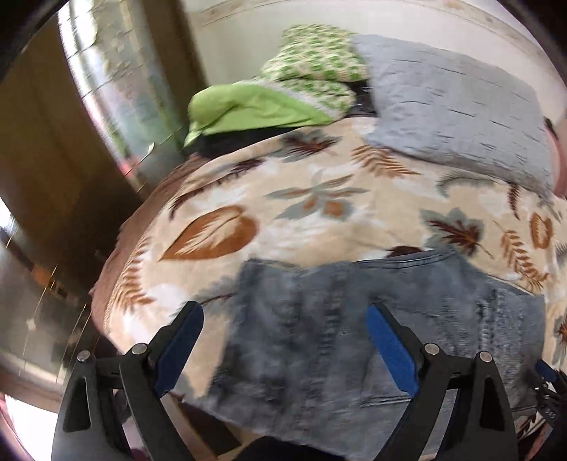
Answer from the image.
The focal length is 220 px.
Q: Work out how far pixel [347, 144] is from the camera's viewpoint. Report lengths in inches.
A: Roughly 18.0 in.
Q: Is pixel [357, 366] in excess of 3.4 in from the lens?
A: yes
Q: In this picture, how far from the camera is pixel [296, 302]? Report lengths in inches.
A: Estimated at 7.9 in.
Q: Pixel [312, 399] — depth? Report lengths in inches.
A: The depth is 6.0 in.
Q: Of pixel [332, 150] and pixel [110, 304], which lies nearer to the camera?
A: It looks like pixel [110, 304] is nearer.
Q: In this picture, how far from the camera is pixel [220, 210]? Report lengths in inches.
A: I'd estimate 14.1 in.
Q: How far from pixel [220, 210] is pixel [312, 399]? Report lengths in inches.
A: 12.2 in or so.
